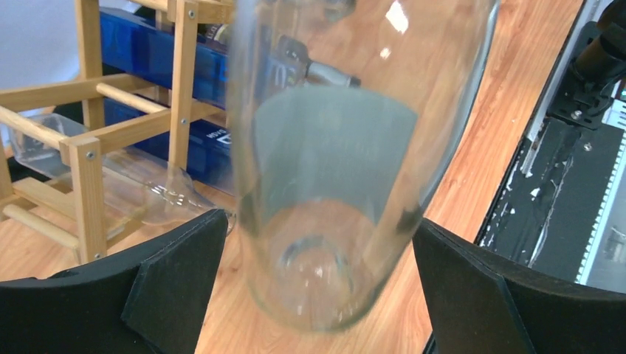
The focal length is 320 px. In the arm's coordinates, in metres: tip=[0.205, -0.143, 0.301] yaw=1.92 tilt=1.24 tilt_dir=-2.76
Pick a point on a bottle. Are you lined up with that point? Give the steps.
Bottle: pixel (150, 192)
Going straight down, the gripper lands at: (340, 272)
Gap right in the picture ≈ -0.175 m
Gap up in the picture ≈ 0.060 m
Picture right, in the arm's axes = (cos(yaw), sin(yaw)) = (cos(1.92), sin(1.92)) = (-0.342, 0.940)
Picture up, in the arm's axes = (-sin(yaw), cos(yaw)) = (-0.940, -0.342)
Move = gap right × picture right + gap up × picture up = -0.175 × (-0.342, 0.940) + 0.060 × (-0.940, -0.342) = (0.003, -0.185) m
Goal = tip + move = (0.205, -0.143) + (0.003, -0.185) = (0.208, -0.328) m
Length of the move = √(0.003² + (-0.185)²) = 0.185 m
Lined up (within 0.02 m)? 0.185 ≥ 0.02, so no
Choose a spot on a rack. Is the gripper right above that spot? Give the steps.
Rack: pixel (77, 203)
Going straight down, the gripper lands at: (340, 272)
Gap right in the picture ≈ -0.203 m
Gap up in the picture ≈ 0.033 m
Picture right, in the arm's axes = (cos(yaw), sin(yaw)) = (cos(1.92), sin(1.92)) = (-0.342, 0.940)
Picture up, in the arm's axes = (-sin(yaw), cos(yaw)) = (-0.940, -0.342)
Move = gap right × picture right + gap up × picture up = -0.203 × (-0.342, 0.940) + 0.033 × (-0.940, -0.342) = (0.038, -0.202) m
Goal = tip + move = (0.205, -0.143) + (0.038, -0.202) = (0.243, -0.345) m
Length of the move = √(0.038² + (-0.202)²) = 0.206 m
Lined up (within 0.02 m)? 0.206 ≥ 0.02, so no
